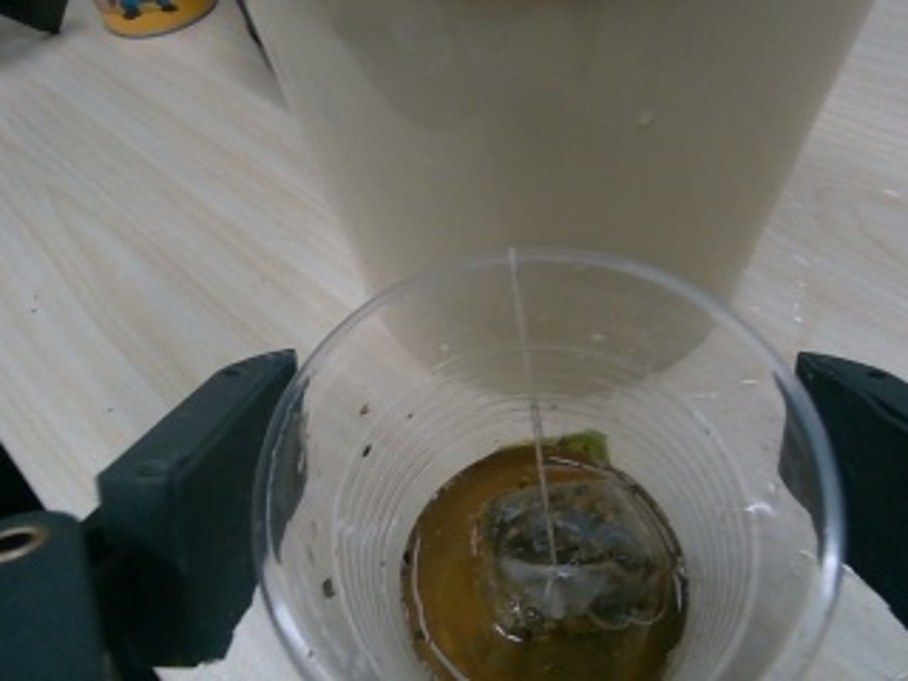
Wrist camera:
The estimated width of the tea bag at pixel 600,588 is 30 mm.
The tea bag at pixel 600,588 lies at roughly 116 mm from the camera.
